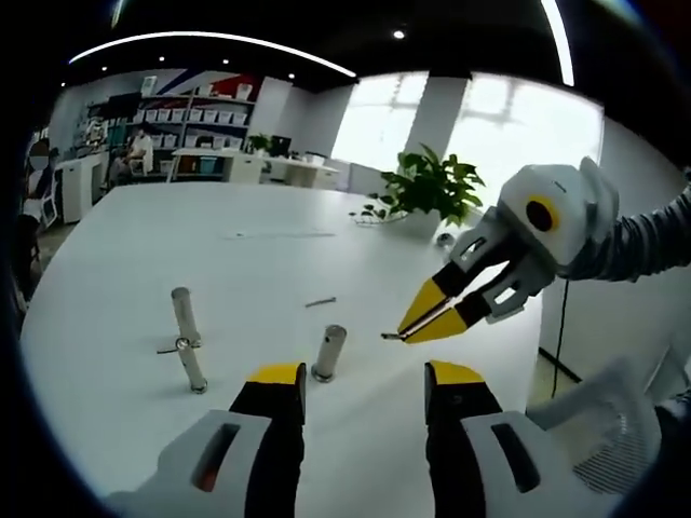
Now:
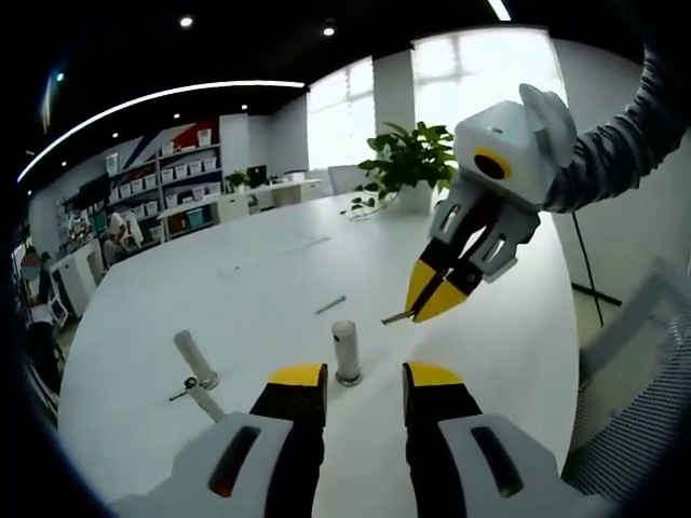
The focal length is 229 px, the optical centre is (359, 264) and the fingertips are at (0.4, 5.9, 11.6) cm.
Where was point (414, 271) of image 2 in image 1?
[421, 290]
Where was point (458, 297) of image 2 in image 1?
[458, 327]
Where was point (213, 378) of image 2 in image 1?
[195, 338]
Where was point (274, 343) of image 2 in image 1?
[261, 323]
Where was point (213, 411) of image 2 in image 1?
[191, 370]
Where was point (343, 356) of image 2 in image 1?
[325, 356]
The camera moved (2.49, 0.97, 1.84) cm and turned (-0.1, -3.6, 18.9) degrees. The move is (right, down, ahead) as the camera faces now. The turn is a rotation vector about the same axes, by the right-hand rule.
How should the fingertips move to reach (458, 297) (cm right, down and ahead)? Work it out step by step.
Match in image 1: (458, 327)
Lens distortion: too large to triangulate
Estimated depth ≈ 16.1 cm
Right of the camera ≈ 7.5 cm
Down from the camera ≈ 2.5 cm
Offset = (right, down, depth) - fingertips = (7.5, 2.5, 16.1) - (0.4, 5.9, 11.6) = (7.1, -3.4, 4.5) cm
If I closed now, would that point be between the fingertips? no
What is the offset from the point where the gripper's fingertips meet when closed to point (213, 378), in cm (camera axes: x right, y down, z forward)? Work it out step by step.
Match in image 1: (195, 338)
Lens distortion: too large to triangulate
Estimated depth ≈ 17.9 cm
Right of the camera ≈ -15.1 cm
Down from the camera ≈ 11.7 cm
Offset = (right, down, depth) - fingertips = (-15.1, 11.7, 17.9) - (0.4, 5.9, 11.6) = (-15.5, 5.8, 6.3) cm
If I closed now, would that point be between the fingertips? no
